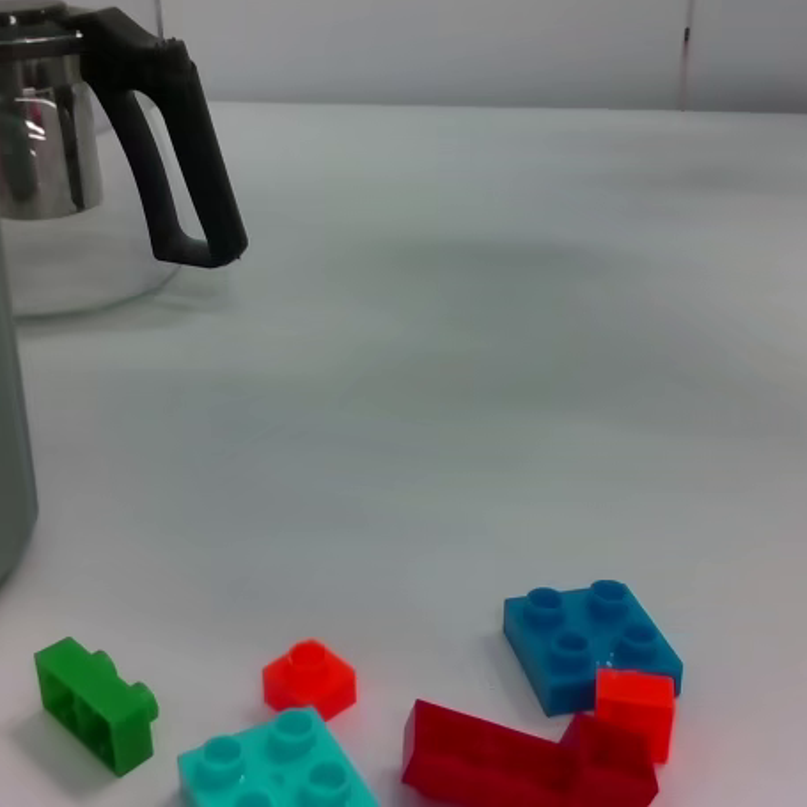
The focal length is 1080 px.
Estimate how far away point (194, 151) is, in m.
0.43
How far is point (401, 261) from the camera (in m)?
0.51
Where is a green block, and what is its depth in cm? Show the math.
Location: (109, 713)
Edge pixels: (43, 649), (151, 750)
Size in pixels = √((151 - 43)² + (750 - 649)²) = 148 px
Actual size ≈ 3.4 cm
Distance = focal length · actual size / size in pixels = 1080 · 3.4 / 148 = 24.8 cm
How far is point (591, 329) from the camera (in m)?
0.43
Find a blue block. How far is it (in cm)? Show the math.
Location: (563, 634)
Edge pixels: (518, 658), (659, 632)
Size in pixels = √((659 - 518)² + (658 - 632)²) = 143 px
Actual size ≈ 3.2 cm
Distance = focal length · actual size / size in pixels = 1080 · 3.2 / 143 = 24.2 cm
